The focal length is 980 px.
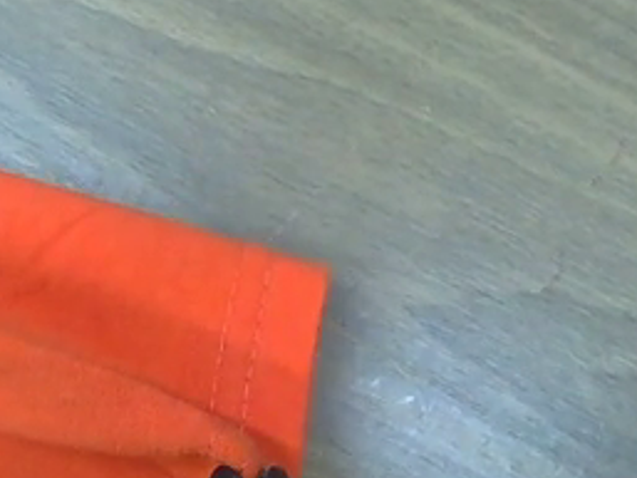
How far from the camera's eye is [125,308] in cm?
19.7

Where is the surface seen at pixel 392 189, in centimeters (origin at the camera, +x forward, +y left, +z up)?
(20.8, -1.5, 1.0)

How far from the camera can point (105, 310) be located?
0.197 m

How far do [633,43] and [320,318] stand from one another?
8.8 centimetres

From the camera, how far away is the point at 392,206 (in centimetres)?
20.7

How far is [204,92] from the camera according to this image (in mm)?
209

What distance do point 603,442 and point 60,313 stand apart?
11.6 cm

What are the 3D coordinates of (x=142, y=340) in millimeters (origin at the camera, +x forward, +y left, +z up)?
(197, 36, -21)

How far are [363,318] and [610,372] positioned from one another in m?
0.053

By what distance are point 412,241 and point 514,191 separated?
2.4 cm

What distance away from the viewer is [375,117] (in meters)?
0.210

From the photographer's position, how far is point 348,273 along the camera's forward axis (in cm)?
20.5

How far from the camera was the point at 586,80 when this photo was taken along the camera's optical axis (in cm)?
21.2

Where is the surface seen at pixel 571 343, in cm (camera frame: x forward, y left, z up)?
(20.5, -5.3, -2.2)

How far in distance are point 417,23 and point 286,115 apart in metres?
0.034

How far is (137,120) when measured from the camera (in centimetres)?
20.8

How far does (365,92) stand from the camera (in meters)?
0.210

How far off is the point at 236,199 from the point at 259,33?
3.5 cm
